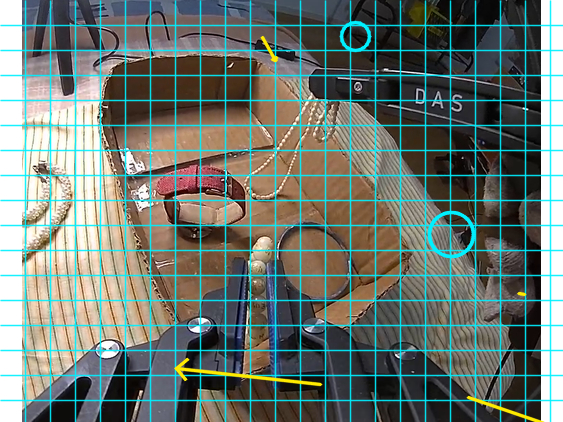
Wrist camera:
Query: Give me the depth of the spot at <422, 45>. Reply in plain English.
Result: 2177 mm or so.
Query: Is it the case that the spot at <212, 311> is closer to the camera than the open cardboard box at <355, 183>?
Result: Yes
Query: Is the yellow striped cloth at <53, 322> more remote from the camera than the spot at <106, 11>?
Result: No
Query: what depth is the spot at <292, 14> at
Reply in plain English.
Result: About 1694 mm.
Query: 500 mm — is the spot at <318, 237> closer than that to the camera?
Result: Yes
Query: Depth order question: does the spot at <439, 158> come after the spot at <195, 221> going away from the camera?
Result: Yes
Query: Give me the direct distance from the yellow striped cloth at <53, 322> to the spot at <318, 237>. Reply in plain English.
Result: Looks like 223 mm.
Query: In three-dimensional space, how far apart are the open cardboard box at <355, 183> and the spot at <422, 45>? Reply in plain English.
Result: Roughly 2729 mm in a straight line.
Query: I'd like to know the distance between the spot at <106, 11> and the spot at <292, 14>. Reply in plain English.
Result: About 1646 mm.
